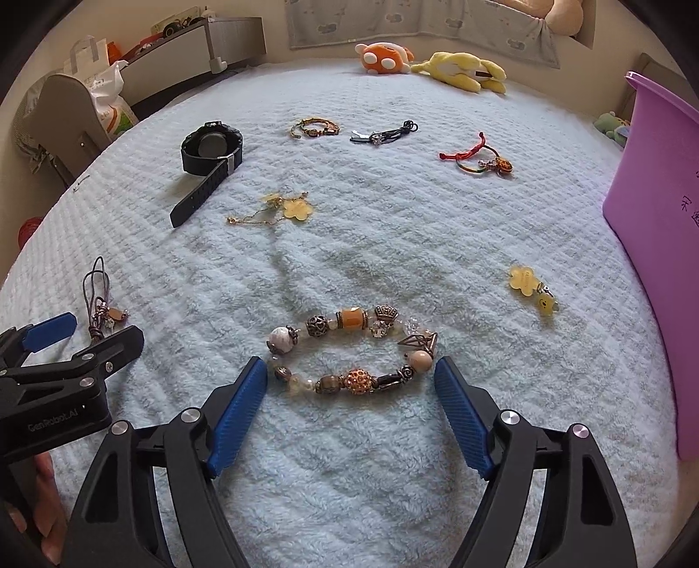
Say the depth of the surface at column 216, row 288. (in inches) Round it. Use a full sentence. Along the camera's viewing axis, the surface at column 216, row 288 is 6 inches out.
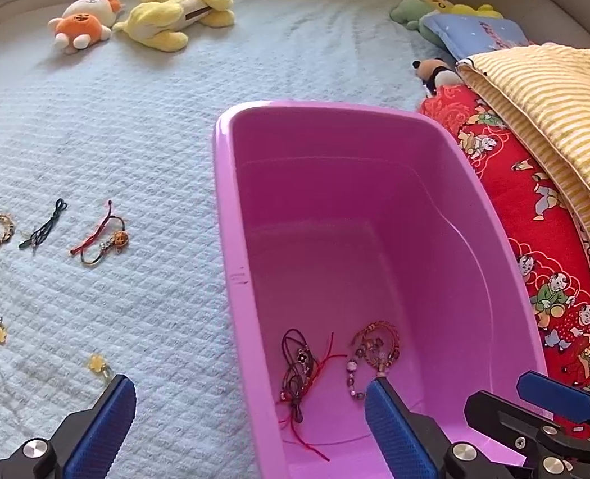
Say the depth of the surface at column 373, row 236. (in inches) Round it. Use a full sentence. Along the camera's viewing axis, the surface at column 373, row 236 is 19 inches out.
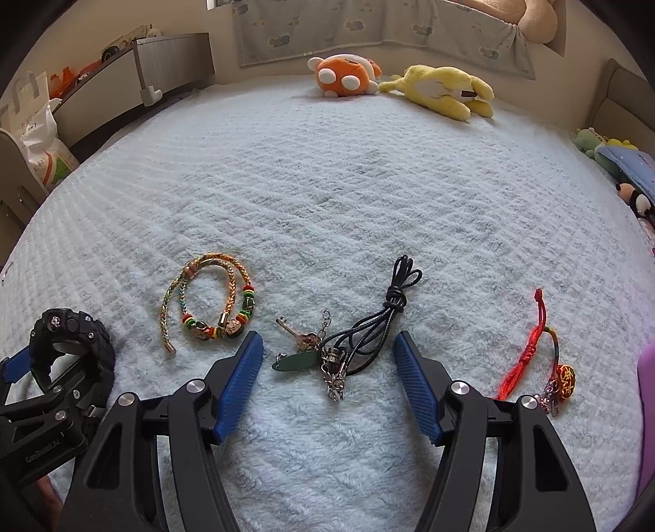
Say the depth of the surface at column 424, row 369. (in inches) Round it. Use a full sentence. Along the camera's viewing axis, the surface at column 424, row 369 is 3 inches out.
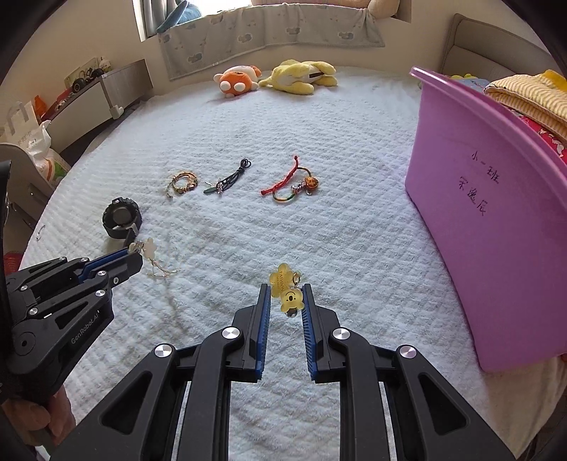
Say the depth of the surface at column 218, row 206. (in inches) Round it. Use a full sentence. Along the camera's viewing axis, the surface at column 218, row 206 is 11 inches out.
